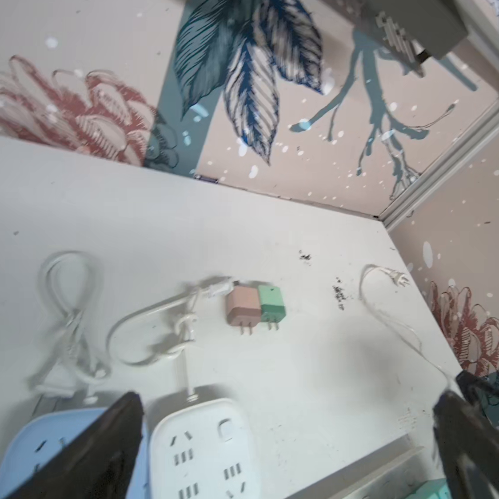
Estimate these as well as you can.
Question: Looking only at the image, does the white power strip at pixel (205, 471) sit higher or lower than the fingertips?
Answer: Lower.

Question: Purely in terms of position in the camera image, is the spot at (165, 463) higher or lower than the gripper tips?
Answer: Lower.

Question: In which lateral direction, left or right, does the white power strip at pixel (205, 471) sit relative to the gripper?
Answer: Left.

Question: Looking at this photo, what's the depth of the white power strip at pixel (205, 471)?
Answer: 27.1 centimeters.

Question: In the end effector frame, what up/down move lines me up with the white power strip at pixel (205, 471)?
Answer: Down by 21.3 centimeters.

